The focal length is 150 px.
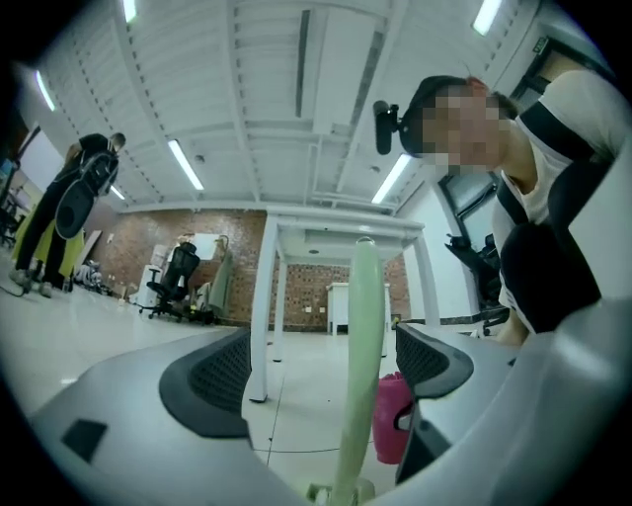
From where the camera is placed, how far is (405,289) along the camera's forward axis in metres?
3.022

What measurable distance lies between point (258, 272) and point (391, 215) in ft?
12.739

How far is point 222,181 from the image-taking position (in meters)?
2.822

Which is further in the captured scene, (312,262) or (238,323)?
(238,323)

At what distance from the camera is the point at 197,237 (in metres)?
2.290

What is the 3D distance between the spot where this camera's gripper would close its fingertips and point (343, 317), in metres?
2.320

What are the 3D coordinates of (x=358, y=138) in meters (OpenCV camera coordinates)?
(0.575, -1.791, 1.964)

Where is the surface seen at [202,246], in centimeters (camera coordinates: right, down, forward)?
(-211.5, -12.0, 224.1)

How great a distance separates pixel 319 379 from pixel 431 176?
3572 millimetres

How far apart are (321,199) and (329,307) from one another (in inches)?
87.62

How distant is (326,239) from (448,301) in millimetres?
2624

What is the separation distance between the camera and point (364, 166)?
2.642 m

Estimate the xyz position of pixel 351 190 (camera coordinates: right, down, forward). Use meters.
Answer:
(0.665, -1.452, 3.249)

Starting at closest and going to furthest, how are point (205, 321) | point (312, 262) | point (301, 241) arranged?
point (301, 241)
point (312, 262)
point (205, 321)

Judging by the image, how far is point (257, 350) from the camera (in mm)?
424

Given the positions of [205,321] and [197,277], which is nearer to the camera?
[205,321]

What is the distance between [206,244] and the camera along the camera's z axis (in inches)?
89.53

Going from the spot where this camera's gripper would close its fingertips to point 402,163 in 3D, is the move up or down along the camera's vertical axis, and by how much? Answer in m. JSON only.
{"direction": "up", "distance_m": 1.520}

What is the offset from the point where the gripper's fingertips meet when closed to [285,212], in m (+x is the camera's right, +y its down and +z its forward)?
(-0.166, -0.230, 0.519)

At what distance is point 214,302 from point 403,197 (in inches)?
168.39

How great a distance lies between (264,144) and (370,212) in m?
2.844

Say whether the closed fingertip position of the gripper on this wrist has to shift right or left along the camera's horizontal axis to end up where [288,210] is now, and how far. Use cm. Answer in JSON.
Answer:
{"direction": "left", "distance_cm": 15.2}

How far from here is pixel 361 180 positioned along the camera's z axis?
296.5cm

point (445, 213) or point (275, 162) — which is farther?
point (275, 162)

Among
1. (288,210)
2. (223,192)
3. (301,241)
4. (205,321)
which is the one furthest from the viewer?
(223,192)

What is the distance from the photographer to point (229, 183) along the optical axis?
2.891m

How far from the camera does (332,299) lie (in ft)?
7.711
